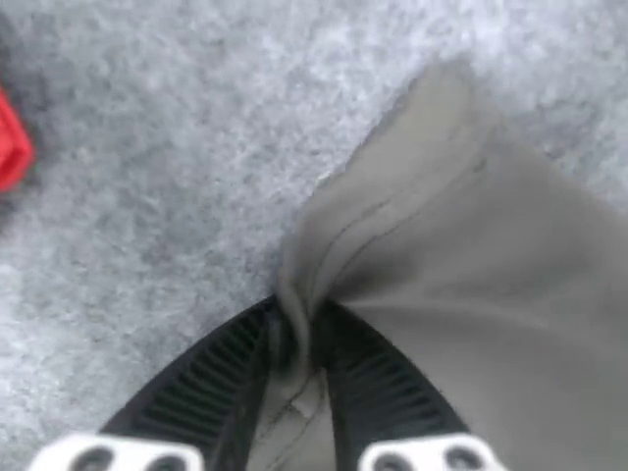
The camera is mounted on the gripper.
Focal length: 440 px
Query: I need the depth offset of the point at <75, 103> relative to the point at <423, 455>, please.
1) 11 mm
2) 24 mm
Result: 2) 24 mm
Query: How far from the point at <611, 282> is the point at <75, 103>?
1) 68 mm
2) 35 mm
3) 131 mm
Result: 3) 131 mm
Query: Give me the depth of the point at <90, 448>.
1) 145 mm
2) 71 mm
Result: 2) 71 mm
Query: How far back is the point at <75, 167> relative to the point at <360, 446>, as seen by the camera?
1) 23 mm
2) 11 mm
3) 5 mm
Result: 1) 23 mm
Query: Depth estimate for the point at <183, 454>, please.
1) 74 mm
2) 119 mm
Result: 1) 74 mm
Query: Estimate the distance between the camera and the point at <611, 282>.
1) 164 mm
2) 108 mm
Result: 2) 108 mm
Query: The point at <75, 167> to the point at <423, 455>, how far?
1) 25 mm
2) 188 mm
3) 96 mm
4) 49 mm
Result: 3) 96 mm
